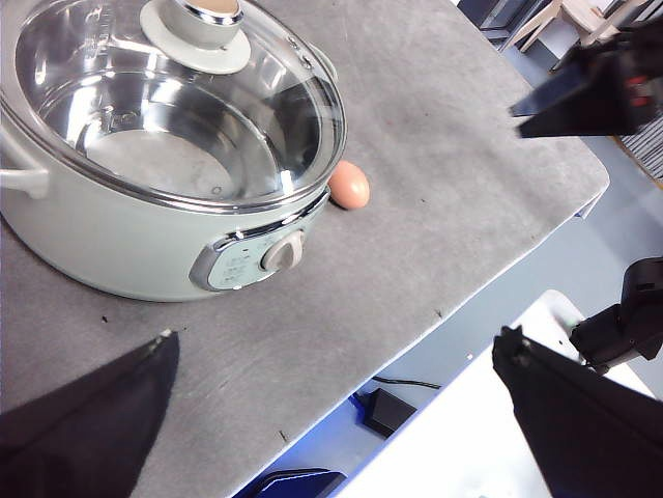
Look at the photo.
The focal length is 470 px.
Tell me where the lid is, measured from the fingertips: x, y, z in metres, camera axes x right, y down, z forward.
Answer: [-0.151, -0.162, 0.306]
How far is the egg from the closed-fingertip point along each camera axis (x right, y down, z forward)? Report x, y, z in metres, measured from the fingertips.
Answer: [0.014, -0.098, 0.383]
